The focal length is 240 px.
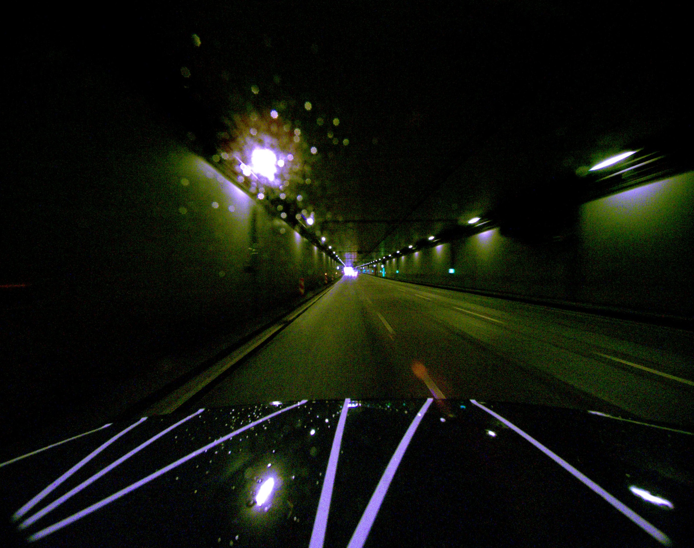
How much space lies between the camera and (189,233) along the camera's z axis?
5223 mm

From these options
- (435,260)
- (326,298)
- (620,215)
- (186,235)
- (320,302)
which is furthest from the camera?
(435,260)

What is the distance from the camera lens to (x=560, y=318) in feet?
26.5

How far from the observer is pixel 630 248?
7868mm

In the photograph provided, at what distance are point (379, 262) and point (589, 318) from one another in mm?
68828

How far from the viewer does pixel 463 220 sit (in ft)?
52.7

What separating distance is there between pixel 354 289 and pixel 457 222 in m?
11.1

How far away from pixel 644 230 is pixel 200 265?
12.7 m

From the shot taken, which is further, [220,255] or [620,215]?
[620,215]

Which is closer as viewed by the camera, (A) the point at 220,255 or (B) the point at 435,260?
(A) the point at 220,255

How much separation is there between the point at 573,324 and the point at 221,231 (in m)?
10.5

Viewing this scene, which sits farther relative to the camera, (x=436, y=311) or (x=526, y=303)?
(x=526, y=303)

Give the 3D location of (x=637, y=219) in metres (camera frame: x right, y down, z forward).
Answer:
(9.12, -1.82, 7.69)

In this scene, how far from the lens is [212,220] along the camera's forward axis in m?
6.09

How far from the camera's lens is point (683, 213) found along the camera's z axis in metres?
6.62

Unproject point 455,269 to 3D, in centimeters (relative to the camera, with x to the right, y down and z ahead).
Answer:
(930, -64, 2126)

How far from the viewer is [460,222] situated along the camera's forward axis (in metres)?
16.9

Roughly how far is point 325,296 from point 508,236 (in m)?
11.7

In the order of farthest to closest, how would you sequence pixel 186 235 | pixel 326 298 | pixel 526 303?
pixel 326 298 → pixel 526 303 → pixel 186 235

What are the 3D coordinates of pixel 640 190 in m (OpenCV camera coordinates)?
(9.12, -2.69, 7.60)

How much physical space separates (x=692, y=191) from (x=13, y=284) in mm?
13333

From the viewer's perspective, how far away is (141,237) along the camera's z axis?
159 inches

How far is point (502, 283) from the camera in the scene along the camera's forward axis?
47.7ft
